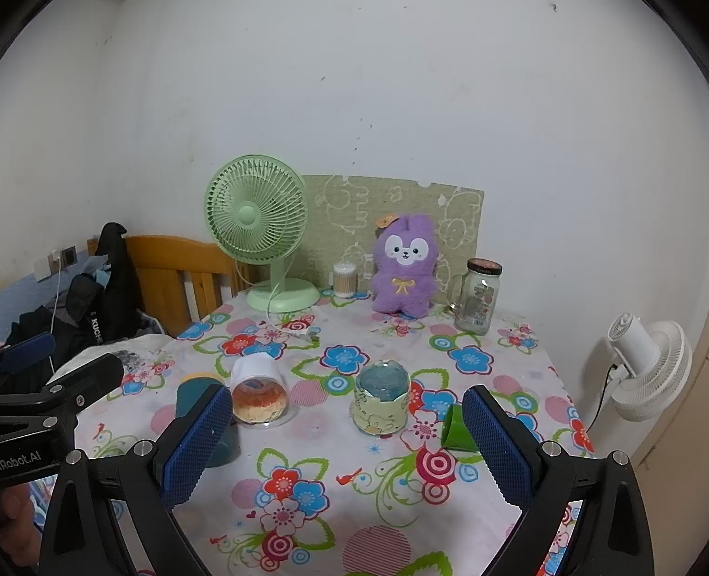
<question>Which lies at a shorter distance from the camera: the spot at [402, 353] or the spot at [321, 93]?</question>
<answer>the spot at [402, 353]</answer>
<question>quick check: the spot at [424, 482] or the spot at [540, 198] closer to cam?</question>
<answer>the spot at [424, 482]</answer>
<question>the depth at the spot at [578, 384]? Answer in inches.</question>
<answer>25.9 inches</answer>
